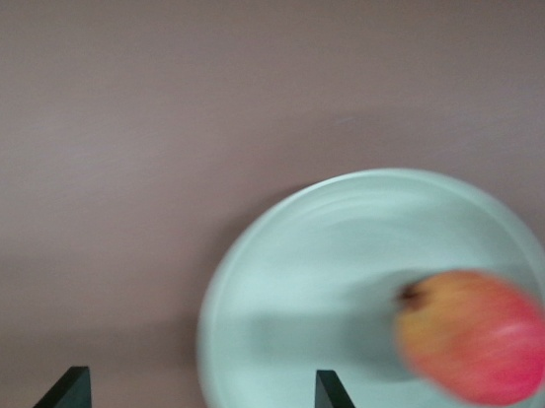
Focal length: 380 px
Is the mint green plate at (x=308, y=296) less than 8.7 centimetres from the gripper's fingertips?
no

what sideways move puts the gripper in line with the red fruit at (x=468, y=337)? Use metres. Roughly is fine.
Estimate: 0.14 metres to the right.

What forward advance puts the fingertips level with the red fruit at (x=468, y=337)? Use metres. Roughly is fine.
Roughly 0.04 metres ahead of the tips.

